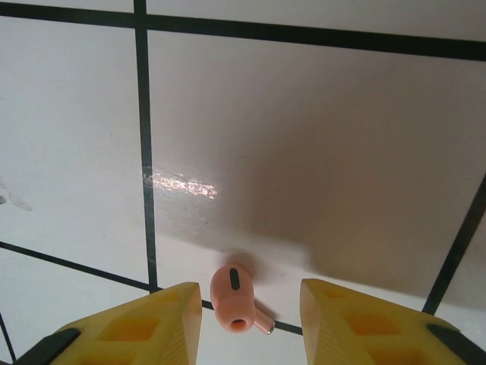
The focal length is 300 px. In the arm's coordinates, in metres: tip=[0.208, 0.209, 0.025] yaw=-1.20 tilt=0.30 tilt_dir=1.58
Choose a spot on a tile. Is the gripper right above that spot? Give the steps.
Tile: pixel (71, 170)
Going straight down, the gripper lands at: (258, 274)
Gap right in the picture ≈ -0.072 m
Gap up in the picture ≈ 0.032 m
Picture right, in the arm's axes = (cos(yaw), sin(yaw)) = (cos(-1.20), sin(-1.20)) = (0.362, -0.932)
Picture up, in the arm's axes = (-sin(yaw), cos(yaw)) = (0.932, 0.362)
Move = gap right * picture right + gap up * picture up = -0.072 * (0.362, -0.932) + 0.032 * (0.932, 0.362) = (0.004, 0.079) m
New position = tip + move = (0.208, 0.209) + (0.004, 0.079) = (0.212, 0.288) m
Length of the move = sqrt(0.004^2 + 0.079^2) = 0.079 m
Lined up (within 0.02 m)? 0.079 >= 0.02, so no
